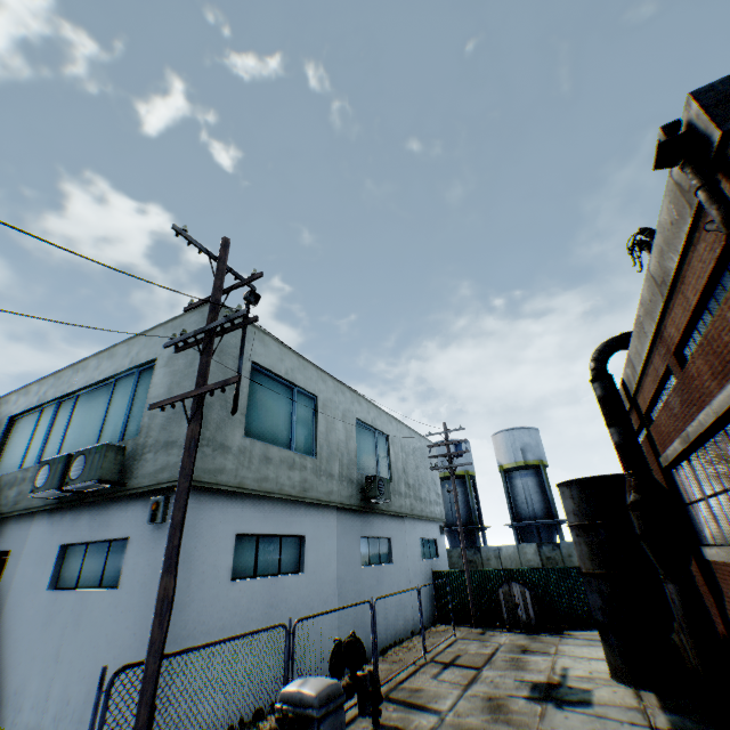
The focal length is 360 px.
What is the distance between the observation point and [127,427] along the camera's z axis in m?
10.4

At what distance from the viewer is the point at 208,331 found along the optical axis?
726 cm

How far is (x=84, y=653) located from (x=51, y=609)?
1940mm

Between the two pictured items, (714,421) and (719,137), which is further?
(714,421)

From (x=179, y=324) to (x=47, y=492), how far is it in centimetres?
538

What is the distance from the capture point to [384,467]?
708 inches

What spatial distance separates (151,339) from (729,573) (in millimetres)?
14543

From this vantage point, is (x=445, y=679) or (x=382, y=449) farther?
(x=382, y=449)

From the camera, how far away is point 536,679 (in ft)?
33.4

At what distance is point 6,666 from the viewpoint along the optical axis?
8.81 metres

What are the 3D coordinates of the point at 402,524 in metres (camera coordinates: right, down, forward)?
(1.83, 7.85, 18.00)

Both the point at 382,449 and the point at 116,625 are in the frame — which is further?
the point at 382,449

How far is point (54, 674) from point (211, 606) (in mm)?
3638

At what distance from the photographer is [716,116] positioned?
11.0 feet

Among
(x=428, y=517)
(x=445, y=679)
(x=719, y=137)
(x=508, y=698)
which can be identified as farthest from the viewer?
(x=428, y=517)

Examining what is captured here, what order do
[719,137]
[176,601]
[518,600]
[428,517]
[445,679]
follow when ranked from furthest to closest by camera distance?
[428,517]
[518,600]
[445,679]
[176,601]
[719,137]

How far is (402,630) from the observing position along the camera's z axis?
15312 mm

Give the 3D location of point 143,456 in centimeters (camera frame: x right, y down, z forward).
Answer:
(-558, 231, 918)

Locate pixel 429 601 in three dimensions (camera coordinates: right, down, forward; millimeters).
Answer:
(3269, 12006, 18516)

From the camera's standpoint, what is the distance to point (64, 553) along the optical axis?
9.67 meters

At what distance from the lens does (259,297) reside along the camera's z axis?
11.8m

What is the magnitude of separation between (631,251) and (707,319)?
1.70 m

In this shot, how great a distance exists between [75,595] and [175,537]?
18.7 feet
